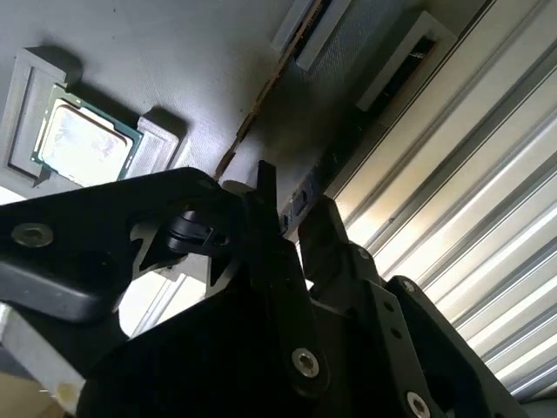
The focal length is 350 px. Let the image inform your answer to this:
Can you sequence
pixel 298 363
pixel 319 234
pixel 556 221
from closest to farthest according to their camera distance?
pixel 298 363 → pixel 319 234 → pixel 556 221

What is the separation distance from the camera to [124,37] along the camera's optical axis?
0.433ft

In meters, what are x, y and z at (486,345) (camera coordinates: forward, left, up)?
(0.221, -0.135, -0.089)

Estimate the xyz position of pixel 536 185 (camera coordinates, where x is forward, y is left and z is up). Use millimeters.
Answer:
(168, -128, 11)

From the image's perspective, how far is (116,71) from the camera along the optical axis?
138 mm

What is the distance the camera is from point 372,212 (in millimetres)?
177

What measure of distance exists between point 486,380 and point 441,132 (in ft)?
0.362

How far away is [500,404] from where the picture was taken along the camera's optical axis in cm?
7.5

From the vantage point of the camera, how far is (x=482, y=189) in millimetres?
169

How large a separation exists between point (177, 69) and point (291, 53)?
4.6 cm

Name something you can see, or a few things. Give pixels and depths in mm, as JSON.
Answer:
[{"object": "table", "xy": [469, 200], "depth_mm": 173}, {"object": "holder", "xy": [158, 144], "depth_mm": 143}, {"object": "ram", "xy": [252, 114], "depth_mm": 146}]

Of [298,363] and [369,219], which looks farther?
[369,219]

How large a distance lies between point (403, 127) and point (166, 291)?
0.158 meters

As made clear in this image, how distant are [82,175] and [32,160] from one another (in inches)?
0.91

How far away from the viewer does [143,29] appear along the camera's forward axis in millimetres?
131

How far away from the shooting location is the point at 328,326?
0.269ft

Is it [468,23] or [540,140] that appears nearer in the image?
[468,23]

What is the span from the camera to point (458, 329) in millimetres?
215
